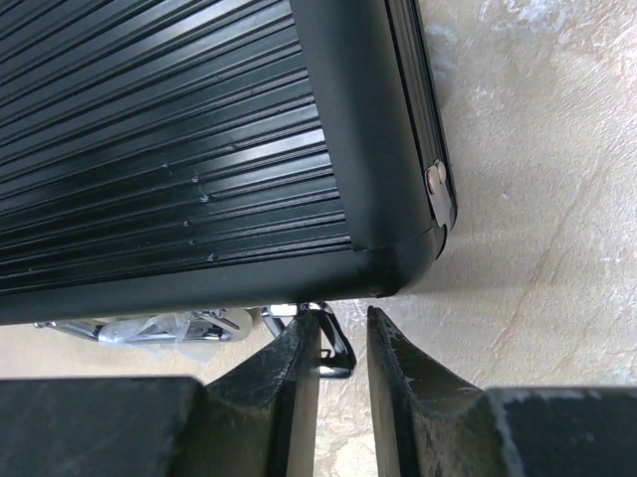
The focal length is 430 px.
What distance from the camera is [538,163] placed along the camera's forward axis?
12.8 cm

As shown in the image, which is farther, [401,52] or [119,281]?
[119,281]

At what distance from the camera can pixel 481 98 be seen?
0.427 feet

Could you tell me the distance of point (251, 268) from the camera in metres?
0.105

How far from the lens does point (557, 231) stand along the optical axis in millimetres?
131

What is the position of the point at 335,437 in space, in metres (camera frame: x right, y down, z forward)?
(0.008, 0.093, 0.199)

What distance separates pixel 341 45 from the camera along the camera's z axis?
0.082 m

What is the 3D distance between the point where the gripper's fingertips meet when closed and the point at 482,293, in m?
0.049

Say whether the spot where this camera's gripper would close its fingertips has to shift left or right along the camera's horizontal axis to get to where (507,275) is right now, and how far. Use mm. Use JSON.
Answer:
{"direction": "right", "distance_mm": 55}

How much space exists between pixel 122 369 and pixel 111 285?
0.492 feet

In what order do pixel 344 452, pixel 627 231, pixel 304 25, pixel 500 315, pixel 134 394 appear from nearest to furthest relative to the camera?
pixel 134 394 → pixel 304 25 → pixel 627 231 → pixel 500 315 → pixel 344 452

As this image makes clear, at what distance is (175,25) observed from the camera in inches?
3.90

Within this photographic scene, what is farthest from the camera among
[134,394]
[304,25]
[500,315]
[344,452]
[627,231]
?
[344,452]

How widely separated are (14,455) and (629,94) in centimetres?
14.6

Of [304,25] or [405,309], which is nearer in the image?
[304,25]

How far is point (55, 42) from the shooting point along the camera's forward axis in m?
0.121

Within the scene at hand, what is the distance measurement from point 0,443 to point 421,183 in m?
0.081

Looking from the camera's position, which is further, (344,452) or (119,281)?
(344,452)

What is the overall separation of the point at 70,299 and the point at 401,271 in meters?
0.109

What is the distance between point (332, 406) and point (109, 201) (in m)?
0.129

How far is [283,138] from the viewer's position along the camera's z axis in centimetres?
9.2

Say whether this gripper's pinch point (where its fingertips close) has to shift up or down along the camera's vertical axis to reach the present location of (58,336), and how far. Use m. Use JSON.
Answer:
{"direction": "down", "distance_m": 0.032}

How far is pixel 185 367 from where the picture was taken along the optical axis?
0.756ft

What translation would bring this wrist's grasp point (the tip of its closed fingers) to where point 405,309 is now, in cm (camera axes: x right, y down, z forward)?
(2.4, -0.1, 1.6)

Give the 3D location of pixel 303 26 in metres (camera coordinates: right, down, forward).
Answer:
(-0.003, -0.041, 0.084)

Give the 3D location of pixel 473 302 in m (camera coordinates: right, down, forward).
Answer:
(0.055, 0.023, 0.150)
